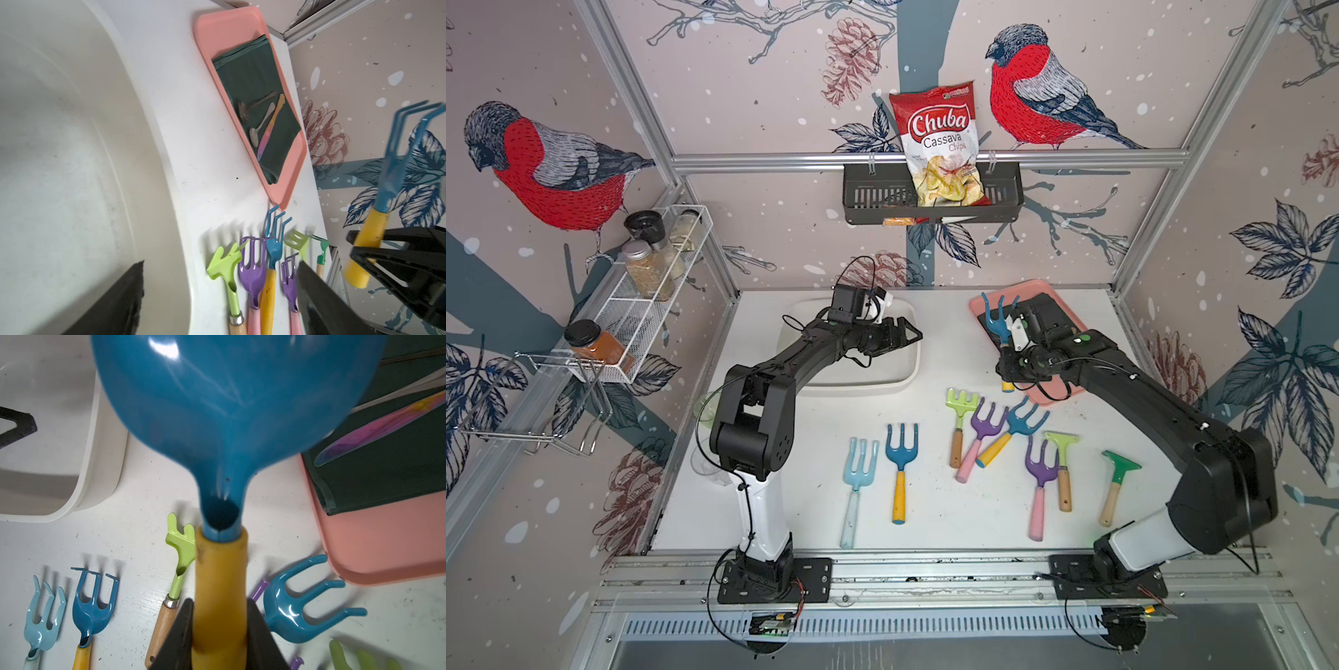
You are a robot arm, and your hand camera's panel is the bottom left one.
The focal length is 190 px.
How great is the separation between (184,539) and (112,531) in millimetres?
123

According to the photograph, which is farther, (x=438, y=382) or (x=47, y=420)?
(x=47, y=420)

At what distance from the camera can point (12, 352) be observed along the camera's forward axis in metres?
0.28

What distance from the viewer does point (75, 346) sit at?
27.5 cm

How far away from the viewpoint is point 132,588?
27.4 cm

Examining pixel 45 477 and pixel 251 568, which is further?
pixel 45 477

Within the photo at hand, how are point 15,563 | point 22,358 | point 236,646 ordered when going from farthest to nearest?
1. point 15,563
2. point 22,358
3. point 236,646

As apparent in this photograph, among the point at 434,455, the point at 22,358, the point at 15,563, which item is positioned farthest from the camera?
the point at 15,563

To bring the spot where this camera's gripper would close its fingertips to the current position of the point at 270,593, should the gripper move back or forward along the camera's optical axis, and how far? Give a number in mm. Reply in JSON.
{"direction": "forward", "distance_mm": 131}

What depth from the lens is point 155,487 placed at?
0.889ft

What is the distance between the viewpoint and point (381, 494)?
0.636ft

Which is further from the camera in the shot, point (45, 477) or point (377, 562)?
point (45, 477)

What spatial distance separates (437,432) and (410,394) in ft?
0.15

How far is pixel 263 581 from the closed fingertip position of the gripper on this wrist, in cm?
15.2

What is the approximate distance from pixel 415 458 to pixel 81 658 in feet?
1.58

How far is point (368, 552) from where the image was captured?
8.36 inches

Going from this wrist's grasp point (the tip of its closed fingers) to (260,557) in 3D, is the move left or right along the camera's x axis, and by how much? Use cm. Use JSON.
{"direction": "right", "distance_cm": 4.9}

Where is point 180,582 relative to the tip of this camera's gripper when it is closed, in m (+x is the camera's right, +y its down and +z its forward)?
(-0.054, 0.047, 0.149)

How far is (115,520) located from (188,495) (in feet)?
0.41

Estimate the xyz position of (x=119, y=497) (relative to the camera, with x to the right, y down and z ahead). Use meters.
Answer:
(-0.159, -0.007, 0.282)

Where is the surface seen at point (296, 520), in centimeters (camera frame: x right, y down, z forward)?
(8.9, 2.0, 23.1)

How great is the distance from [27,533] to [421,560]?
56.5cm

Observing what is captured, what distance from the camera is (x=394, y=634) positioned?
0.21 meters

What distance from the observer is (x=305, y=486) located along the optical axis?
230mm

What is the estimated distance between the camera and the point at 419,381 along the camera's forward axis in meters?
0.20

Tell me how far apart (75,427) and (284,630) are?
1.354ft

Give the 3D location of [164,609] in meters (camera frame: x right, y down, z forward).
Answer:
(-0.076, 0.129, 0.242)
